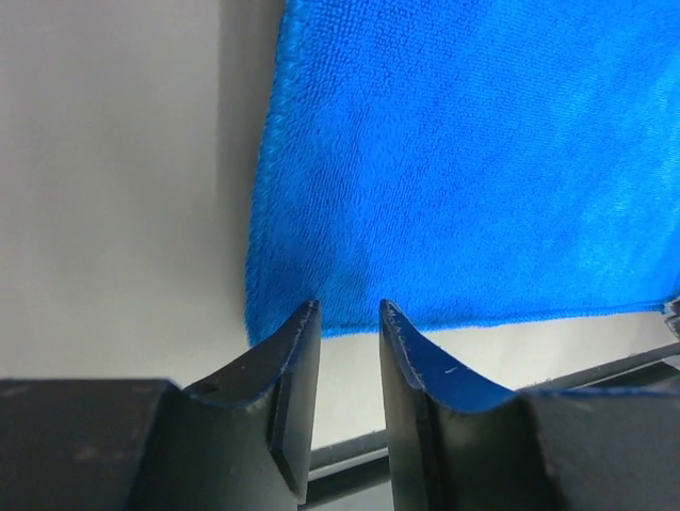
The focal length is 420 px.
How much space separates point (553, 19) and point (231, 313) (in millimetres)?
150

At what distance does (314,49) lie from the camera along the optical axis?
0.371 feet

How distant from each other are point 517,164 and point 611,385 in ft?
0.73

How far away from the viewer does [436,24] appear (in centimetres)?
12.5

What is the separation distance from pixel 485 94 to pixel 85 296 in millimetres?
143

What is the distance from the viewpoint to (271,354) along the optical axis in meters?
0.09

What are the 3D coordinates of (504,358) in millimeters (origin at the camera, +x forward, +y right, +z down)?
(227, 91, 57)

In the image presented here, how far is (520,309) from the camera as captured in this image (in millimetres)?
207

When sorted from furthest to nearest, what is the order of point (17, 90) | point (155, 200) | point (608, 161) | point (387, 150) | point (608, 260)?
point (608, 260) → point (608, 161) → point (387, 150) → point (155, 200) → point (17, 90)

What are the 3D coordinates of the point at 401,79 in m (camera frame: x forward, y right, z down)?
(0.128, 0.019, -0.054)

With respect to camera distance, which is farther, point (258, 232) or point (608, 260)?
point (608, 260)

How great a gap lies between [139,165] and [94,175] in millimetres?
11

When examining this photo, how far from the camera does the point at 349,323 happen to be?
0.16 metres

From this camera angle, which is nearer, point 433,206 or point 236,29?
point 236,29

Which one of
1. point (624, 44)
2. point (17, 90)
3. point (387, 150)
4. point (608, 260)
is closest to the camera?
point (17, 90)

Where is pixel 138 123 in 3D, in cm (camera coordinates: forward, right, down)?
(10.7, -5.2, -3.4)

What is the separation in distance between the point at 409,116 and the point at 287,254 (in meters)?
0.06

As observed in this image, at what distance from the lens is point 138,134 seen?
10.8 cm

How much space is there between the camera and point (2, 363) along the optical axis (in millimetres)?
118

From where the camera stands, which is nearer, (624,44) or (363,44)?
(363,44)

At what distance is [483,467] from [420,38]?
12.2 centimetres

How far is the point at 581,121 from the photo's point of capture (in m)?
0.17

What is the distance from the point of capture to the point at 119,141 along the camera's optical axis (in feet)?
0.35
